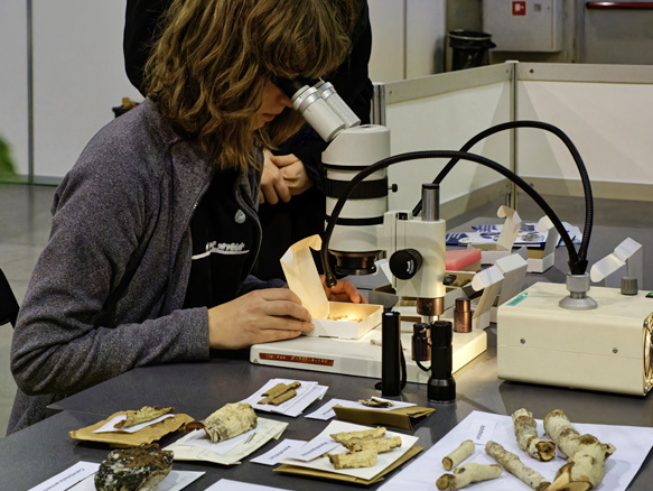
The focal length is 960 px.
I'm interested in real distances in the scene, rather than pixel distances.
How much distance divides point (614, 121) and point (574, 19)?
3.64 m

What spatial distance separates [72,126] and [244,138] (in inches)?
208

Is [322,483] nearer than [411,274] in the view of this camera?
Yes

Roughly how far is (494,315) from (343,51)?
550 mm

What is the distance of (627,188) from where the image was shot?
3.96 metres

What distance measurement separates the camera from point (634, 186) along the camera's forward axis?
3.94m

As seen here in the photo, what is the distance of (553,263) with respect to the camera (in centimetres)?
226

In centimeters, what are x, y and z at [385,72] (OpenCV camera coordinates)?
(42, -123, 683)

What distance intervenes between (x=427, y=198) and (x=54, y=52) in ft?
18.5

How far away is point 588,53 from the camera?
24.4 feet

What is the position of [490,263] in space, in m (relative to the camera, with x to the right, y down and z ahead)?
(0.38, 0.04, 2.19)

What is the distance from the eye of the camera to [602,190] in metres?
4.00

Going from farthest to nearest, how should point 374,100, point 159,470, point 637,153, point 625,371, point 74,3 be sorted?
point 74,3 > point 637,153 > point 374,100 > point 625,371 > point 159,470

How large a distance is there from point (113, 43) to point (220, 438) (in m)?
5.63

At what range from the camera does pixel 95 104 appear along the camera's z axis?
6.54 meters

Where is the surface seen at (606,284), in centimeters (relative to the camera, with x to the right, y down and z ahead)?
(57, 8, 194)

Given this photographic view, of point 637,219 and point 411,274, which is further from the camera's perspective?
point 637,219

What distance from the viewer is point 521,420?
122cm

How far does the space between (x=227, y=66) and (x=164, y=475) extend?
70 centimetres

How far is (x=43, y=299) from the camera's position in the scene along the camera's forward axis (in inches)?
55.5

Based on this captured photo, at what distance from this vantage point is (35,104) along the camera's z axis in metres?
6.62

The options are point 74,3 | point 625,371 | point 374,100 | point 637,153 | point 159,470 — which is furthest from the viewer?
point 74,3

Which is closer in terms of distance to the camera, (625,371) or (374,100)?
(625,371)
